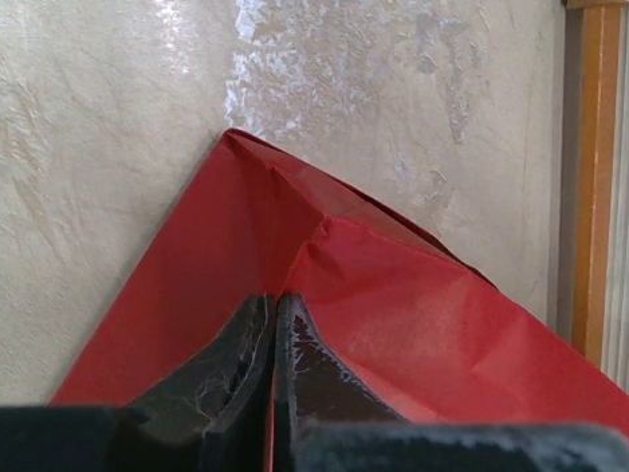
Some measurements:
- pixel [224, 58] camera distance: 20.0 cm.
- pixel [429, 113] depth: 24.9 cm.
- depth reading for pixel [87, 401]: 19.3 cm.
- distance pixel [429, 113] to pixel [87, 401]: 17.5 cm.
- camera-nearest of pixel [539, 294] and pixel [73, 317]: Pixel [73, 317].
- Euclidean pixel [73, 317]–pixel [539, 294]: 23.4 cm.
